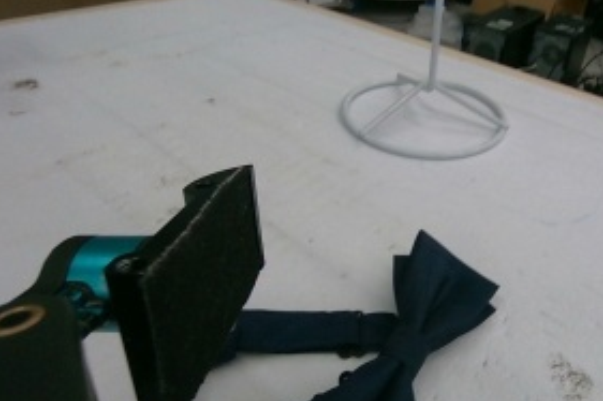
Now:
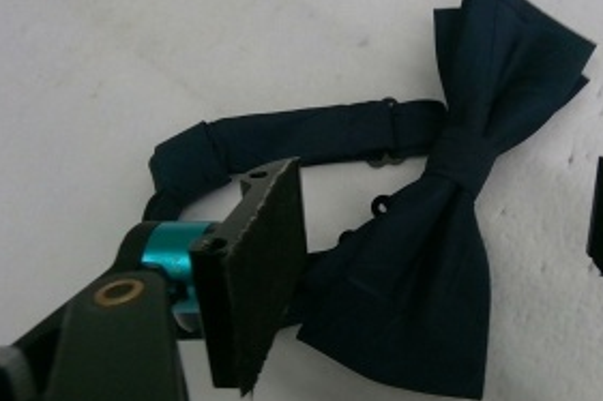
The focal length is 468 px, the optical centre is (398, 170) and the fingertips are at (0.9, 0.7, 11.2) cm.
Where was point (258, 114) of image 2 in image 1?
[261, 310]
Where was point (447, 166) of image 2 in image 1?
[394, 349]
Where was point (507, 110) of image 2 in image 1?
[438, 319]
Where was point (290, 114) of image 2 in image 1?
[284, 313]
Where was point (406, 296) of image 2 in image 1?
out of view
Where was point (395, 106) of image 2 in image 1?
[362, 316]
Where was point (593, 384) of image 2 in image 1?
out of view
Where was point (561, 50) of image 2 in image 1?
[475, 286]
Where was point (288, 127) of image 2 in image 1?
[284, 321]
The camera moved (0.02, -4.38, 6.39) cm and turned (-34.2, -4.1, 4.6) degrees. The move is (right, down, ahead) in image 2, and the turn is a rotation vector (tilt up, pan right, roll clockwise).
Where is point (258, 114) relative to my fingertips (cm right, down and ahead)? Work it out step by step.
Match in image 1: (261, 310)
Lens distortion: small
Corrected for the turn = (261, 310) rotated by (34.2, 4.1, -4.6) degrees = (298, 32)
Parallax in y = 32 − 114 = -82 px
Pixels from centre = 32 − 170 = -138 px
Depth = (focal length × move down − pixels from centre × move ahead) / parallax = (468 × (-4.38) − (-138) × 6.39) / (-82) = (-2049.84 − (-881.82)) / (-82) = -1168.02 / (-82) = 14.2 cm
Right of the camera = (x − centre x) × depth / focal length = (258 − 398) × 14.2 / 468 = -4.2 cm
Down from the camera = (y − centre y) × depth / focal length = (114 − 170) × 14.2 / 468 = -1.7 cm
From the fingertips = (right, down, depth) − fingertips = (-4.2, -1.7, 14.2) − (0.9, 0.7, 11.2) = (-5.1, -2.4, 3.0) cm
Between the fingers? no
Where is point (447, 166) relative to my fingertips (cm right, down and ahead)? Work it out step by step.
Match in image 1: (394, 349)
Lens distortion: small
Corrected for the turn = (394, 349) rotated by (34.2, 4.1, -4.6) degrees = (431, 58)
Parallax in y = 58 − 166 = -108 px
Pixels from centre = 58 − 170 = -112 px
Depth = (focal length × move down − pixels from centre × move ahead) / parallax = (468 × (-4.38) − (-112) × 6.39) / (-108) = (-2049.84 − (-715.68)) / (-108) = -1334.16 / (-108) = 12.4 cm
Right of the camera = (x − centre x) × depth / focal length = (447 − 398) × 12.4 / 468 = 1.3 cm
Down from the camera = (y − centre y) × depth / focal length = (166 − 170) × 12.4 / 468 = -0.1 cm
From the fingertips = (right, down, depth) − fingertips = (1.3, -0.1, 12.4) − (0.9, 0.7, 11.2) = (0.4, -0.8, 1.2) cm
Between the fingers? maybe
